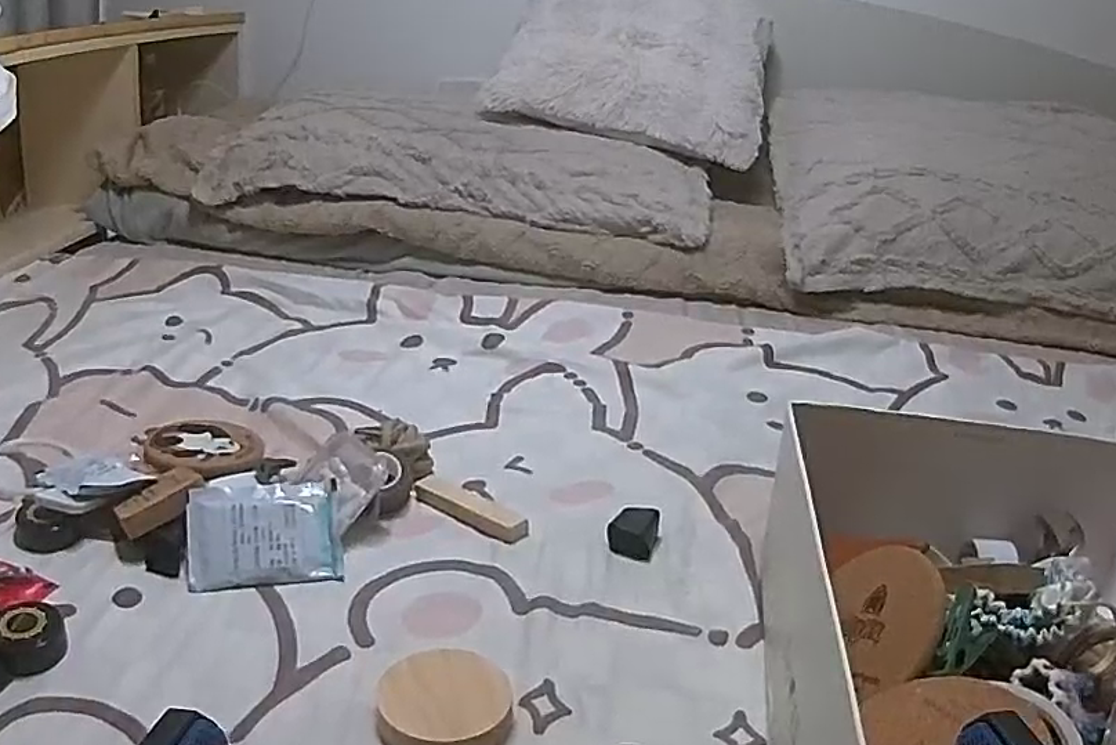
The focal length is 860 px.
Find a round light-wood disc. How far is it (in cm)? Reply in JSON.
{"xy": [437, 704], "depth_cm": 39.2}
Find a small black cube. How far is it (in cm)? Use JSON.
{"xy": [637, 528], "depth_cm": 53.6}
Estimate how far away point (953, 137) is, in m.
1.056
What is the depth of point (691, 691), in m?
0.432
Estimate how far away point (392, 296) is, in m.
0.891
